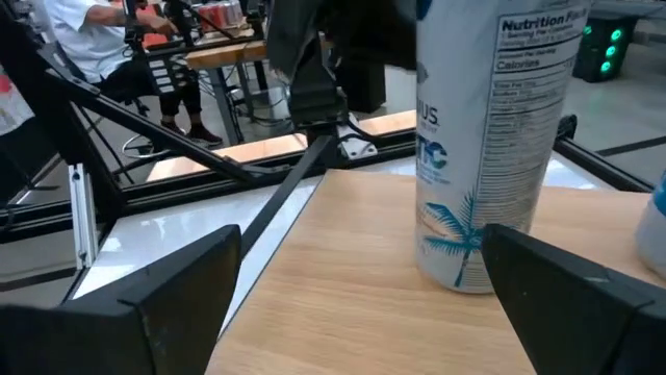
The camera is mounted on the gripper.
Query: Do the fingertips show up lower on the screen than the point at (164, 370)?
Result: no
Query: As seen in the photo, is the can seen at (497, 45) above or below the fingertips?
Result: above
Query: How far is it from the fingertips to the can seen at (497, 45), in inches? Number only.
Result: 3.0
